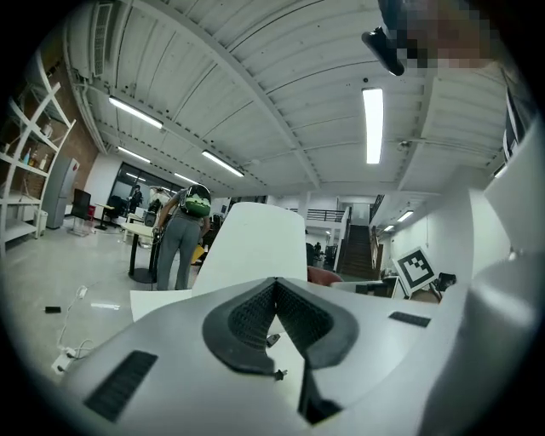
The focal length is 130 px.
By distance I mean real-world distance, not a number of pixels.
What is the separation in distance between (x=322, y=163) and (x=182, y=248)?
2988mm

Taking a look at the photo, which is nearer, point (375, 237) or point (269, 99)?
point (269, 99)

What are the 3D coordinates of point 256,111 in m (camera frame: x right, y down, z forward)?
(-0.260, -1.665, 1.722)

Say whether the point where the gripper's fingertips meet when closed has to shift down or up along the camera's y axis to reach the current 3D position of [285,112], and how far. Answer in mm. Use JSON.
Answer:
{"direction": "up", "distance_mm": 1621}

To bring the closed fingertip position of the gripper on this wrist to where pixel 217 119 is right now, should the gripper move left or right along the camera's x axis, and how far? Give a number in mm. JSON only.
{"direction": "left", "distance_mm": 1038}

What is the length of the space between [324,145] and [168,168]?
559.8 centimetres

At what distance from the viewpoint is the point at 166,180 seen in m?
4.429

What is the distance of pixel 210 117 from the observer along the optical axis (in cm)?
191.3

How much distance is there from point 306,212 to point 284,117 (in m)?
2.474

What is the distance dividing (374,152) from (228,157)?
3230mm

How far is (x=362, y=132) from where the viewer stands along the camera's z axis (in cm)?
156.3

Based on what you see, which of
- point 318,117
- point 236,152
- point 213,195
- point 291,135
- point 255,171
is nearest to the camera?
point 318,117

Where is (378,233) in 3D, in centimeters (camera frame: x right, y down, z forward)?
(441.8, 75.8, 447.1)

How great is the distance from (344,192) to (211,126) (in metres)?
3.454

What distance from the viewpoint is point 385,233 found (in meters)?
4.280

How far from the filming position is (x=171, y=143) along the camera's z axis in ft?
8.964

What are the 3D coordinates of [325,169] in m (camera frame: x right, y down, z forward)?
(1.258, -1.097, 2.846)

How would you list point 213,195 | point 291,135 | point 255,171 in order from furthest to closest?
point 213,195
point 255,171
point 291,135

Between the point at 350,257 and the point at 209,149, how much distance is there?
6.166m

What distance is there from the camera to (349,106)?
123.8cm

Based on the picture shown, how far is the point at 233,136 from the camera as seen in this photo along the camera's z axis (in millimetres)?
2384

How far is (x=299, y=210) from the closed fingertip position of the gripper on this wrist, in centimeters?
360.6

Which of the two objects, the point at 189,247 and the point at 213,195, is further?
the point at 213,195

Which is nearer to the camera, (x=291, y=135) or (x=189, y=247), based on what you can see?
(x=189, y=247)

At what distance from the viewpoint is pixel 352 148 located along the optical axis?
6.466 ft

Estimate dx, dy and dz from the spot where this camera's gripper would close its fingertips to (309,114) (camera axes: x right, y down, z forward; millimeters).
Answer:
(535, -1561, 1472)

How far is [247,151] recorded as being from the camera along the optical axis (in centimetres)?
281.9
